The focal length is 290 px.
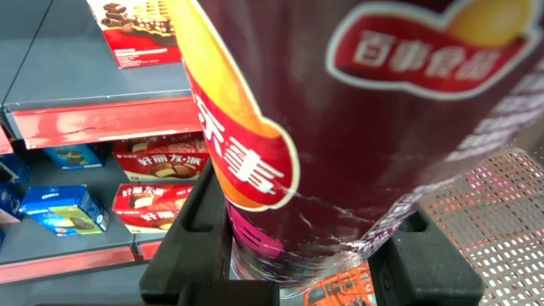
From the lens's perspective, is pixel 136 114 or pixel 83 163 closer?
pixel 136 114

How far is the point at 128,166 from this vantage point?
66.0 cm

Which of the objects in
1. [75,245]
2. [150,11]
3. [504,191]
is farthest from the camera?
[75,245]

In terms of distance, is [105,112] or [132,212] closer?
[105,112]

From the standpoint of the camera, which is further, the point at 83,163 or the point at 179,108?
the point at 83,163

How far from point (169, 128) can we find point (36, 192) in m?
0.38

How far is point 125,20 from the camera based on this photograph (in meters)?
0.30

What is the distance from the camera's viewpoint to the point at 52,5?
412 millimetres

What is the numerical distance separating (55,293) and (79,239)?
0.12 m

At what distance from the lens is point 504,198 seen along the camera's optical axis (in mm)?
425

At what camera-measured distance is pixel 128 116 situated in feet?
1.07

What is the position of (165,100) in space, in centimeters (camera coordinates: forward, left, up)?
(32.8, 11.9, 5.8)

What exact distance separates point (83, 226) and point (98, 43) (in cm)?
39.8

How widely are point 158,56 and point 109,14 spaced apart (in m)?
0.07

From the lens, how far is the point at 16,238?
610mm

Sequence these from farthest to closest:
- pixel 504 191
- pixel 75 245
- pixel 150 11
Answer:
pixel 75 245, pixel 504 191, pixel 150 11

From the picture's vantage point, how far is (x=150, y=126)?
1.126 feet

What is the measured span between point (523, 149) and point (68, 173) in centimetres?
92.3

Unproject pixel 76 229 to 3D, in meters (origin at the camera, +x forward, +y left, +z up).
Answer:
(0.598, 0.401, -0.156)

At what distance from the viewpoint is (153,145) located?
25.17 inches

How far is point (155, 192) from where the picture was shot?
0.57 m

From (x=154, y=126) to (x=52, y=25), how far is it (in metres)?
0.21

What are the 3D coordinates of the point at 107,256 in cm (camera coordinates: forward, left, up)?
(61.8, 34.9, -22.0)
